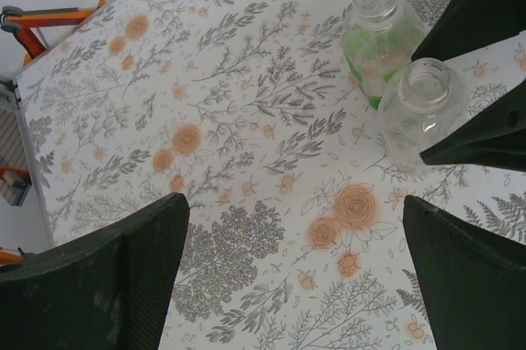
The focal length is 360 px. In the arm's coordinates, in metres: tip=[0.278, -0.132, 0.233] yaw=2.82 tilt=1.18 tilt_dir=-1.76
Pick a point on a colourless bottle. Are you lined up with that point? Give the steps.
Colourless bottle: at (423, 109)
Spot straight below the gripper: (364, 237)
Gap right in the image ≈ 0.059 m
Gap up in the image ≈ 0.069 m
Image right, in the arm's axes = (cos(yaw), sin(yaw)) = (cos(2.82), sin(2.82)) = (-0.949, 0.316)
Image up, in the arm's axes = (-sin(yaw), cos(yaw)) = (-0.316, -0.949)
Move = gap right × image right + gap up × image up = 0.059 × (-0.949, 0.316) + 0.069 × (-0.316, -0.949) = (-0.078, -0.047) m
Goal = tip + move = (0.278, -0.132) + (-0.078, -0.047) = (0.200, -0.179) m
Length of the move = √((-0.078)² + (-0.047)²) = 0.091 m
Lined up (within 0.02 m)? 0.091 ≥ 0.02, so no
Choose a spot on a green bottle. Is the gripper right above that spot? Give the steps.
Green bottle: at (382, 36)
Spot straight below the gripper: (364, 237)
Gap right in the image ≈ 0.037 m
Gap up in the image ≈ 0.132 m
Image right, in the arm's axes = (cos(yaw), sin(yaw)) = (cos(2.82), sin(2.82)) = (-0.949, 0.316)
Image up, in the arm's axes = (-sin(yaw), cos(yaw)) = (-0.316, -0.949)
Move = gap right × image right + gap up × image up = 0.037 × (-0.949, 0.316) + 0.132 × (-0.316, -0.949) = (-0.077, -0.114) m
Goal = tip + move = (0.278, -0.132) + (-0.077, -0.114) = (0.201, -0.246) m
Length of the move = √((-0.077)² + (-0.114)²) = 0.138 m
Lined up (within 0.02 m)? 0.138 ≥ 0.02, so no
